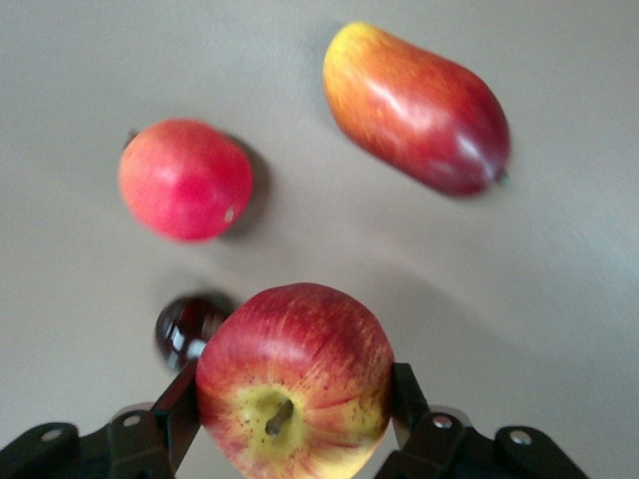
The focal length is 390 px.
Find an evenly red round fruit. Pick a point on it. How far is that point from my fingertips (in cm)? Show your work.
Where the fingertips would meet: at (298, 390), depth ≈ 16.4 cm
Evenly red round fruit: at (186, 180), depth ≈ 21.7 cm
Forward = object depth − fingertip depth = 21.7 − 16.4 = 5.3 cm
Right of the fingertips ≈ -6.6 cm
Down from the fingertips ≈ -9.8 cm
Distance = √(forward² + right² + down²) = √(5.3² + (-6.6)² + (-9.8)²) = 12.9 cm
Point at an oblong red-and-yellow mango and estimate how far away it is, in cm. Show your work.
Position in the image: (417, 108)
Opposite edges: (324, 66), (509, 158)
Size in pixels = √((509 − 324)² + (158 − 66)²) = 207 px
True size ≈ 11.4 cm
Depth = focal length × true size ÷ size in pixels = 390 × 11.4 ÷ 207 = 21.5 cm
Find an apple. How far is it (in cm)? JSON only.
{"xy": [295, 377], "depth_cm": 11.9}
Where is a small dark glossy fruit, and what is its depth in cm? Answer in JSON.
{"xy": [186, 327], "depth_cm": 26.2}
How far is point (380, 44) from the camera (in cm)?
20.6
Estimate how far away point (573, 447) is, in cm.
27.8
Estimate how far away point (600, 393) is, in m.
0.266
